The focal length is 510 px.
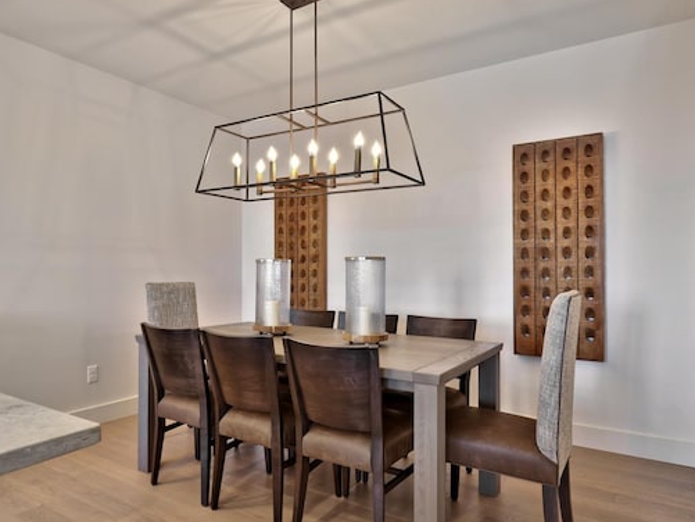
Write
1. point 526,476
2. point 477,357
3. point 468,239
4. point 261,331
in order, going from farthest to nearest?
1. point 468,239
2. point 261,331
3. point 477,357
4. point 526,476

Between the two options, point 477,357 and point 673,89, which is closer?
point 477,357

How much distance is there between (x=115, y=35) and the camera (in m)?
3.04

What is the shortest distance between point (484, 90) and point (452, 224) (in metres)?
0.96

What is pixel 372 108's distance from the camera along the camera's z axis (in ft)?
13.9

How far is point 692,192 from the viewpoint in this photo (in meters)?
3.07

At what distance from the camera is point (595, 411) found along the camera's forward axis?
130 inches

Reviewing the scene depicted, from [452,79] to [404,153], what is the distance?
2.06 feet

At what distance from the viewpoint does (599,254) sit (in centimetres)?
326

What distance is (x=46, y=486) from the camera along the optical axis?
8.11ft

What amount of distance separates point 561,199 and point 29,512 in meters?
3.43

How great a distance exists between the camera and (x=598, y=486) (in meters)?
2.70

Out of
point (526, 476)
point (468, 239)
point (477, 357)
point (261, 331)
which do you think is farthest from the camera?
point (468, 239)

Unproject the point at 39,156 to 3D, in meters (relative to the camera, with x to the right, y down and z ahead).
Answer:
(-2.03, -0.69, 3.21)

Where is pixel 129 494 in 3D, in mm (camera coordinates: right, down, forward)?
(-1078, 1156, 2414)

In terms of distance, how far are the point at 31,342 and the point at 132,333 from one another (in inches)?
30.0

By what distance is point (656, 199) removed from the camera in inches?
124

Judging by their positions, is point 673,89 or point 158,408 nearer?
point 158,408

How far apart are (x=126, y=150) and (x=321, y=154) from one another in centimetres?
159

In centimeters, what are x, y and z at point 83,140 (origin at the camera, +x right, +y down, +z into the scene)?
(-187, -85, 347)

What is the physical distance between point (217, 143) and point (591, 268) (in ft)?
10.6

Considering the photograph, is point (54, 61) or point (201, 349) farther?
point (54, 61)

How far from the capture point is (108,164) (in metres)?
3.63
